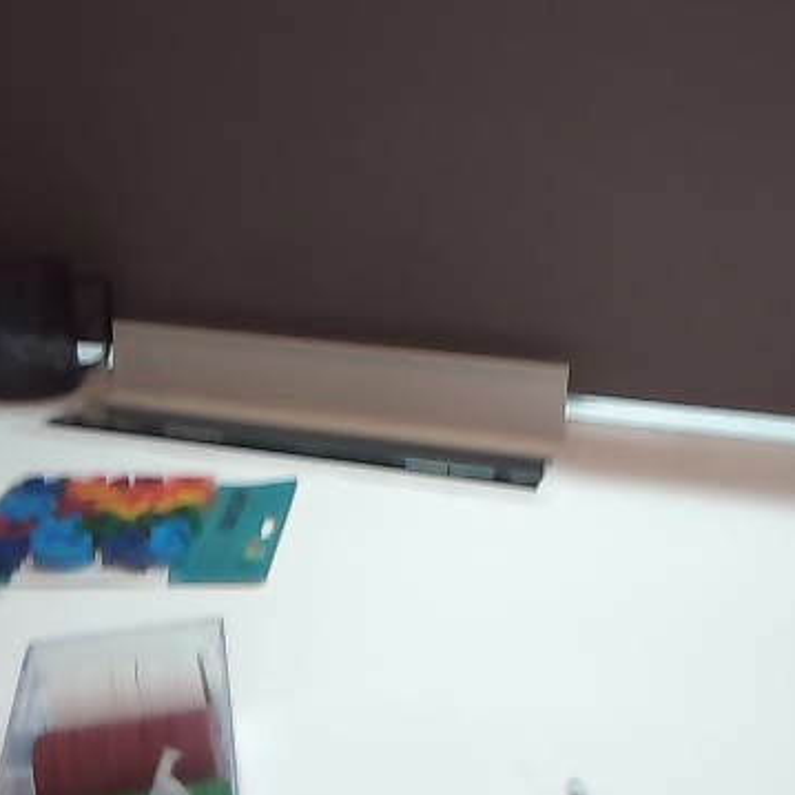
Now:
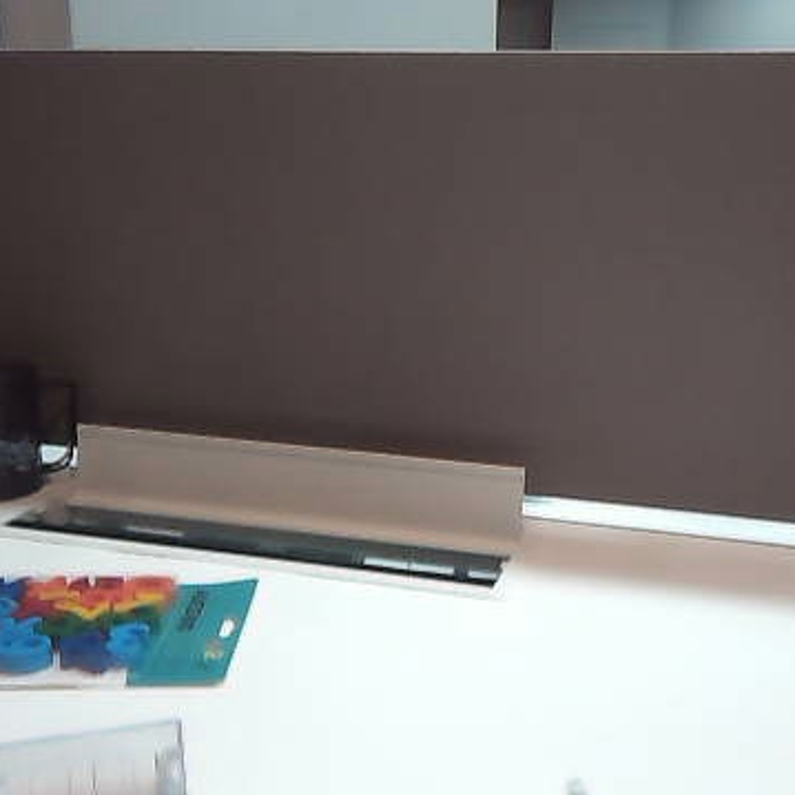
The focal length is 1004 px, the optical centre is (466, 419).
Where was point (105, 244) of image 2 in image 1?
[133, 133]
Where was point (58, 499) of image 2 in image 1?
[96, 397]
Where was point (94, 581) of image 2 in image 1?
[133, 480]
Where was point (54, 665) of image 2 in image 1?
[96, 563]
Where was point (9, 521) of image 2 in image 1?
[48, 420]
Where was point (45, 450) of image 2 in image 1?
[81, 347]
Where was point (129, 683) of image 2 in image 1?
[171, 582]
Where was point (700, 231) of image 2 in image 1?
[761, 113]
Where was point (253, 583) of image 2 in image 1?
[292, 484]
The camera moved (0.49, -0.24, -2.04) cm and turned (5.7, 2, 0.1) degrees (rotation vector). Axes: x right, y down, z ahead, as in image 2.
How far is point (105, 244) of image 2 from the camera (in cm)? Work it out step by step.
Same point in image 1: (133, 133)
Lens distortion: small
With the camera's turn undone = (133, 133) rotated by (-5.7, -2, -0.1) degrees = (101, 236)
Parallax in y = 236 - 244 = -8 px, too small to triangulate
Estimated depth ≈ 79.9 cm
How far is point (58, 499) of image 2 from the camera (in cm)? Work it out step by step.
Same point in image 1: (96, 397)
Lens distortion: small
With the camera's turn undone = (96, 397) rotated by (-5.7, -2, -0.1) degrees = (55, 498)
Parallax in x = 55 - 58 = -3 px, too small to triangulate
Estimated depth ≈ 80.6 cm
